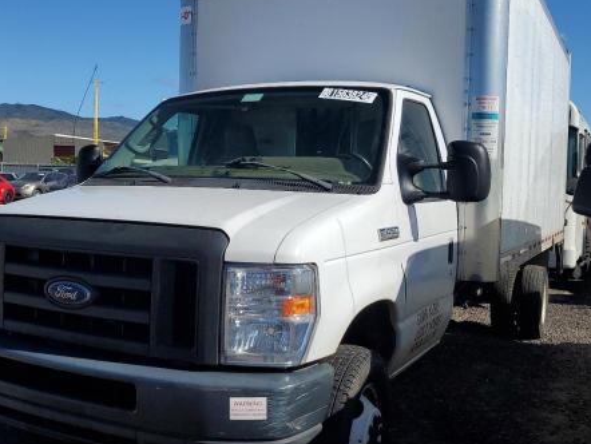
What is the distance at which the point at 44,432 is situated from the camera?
2.96m

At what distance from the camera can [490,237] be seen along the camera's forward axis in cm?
488

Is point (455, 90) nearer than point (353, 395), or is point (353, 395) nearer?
point (353, 395)

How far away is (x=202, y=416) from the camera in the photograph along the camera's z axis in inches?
102

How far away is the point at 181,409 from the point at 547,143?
5.74m

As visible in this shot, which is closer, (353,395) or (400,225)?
(353,395)

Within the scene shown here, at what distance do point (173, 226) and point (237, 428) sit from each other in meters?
0.86

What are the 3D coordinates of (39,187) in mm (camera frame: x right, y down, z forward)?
(-12812, -1703, 33227)

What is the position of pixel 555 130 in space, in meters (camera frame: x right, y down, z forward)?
(2.90, -1.03, 7.77)

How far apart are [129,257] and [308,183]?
3.62ft

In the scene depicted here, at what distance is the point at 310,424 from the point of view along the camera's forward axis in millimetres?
2794

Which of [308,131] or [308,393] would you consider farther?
[308,131]

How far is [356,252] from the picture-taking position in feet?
10.4

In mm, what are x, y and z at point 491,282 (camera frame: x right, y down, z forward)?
(1456, 452, 5176)

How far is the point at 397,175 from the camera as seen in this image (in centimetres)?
380

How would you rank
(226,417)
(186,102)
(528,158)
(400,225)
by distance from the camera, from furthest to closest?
(528,158) → (186,102) → (400,225) → (226,417)

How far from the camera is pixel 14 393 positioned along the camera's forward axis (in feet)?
9.70

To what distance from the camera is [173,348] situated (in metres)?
2.74

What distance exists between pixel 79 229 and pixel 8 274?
1.52ft

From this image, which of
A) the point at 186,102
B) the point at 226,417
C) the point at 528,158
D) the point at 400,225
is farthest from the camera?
the point at 528,158

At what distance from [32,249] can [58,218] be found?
0.59ft

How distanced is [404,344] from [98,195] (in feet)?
6.15

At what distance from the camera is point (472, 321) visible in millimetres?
7788
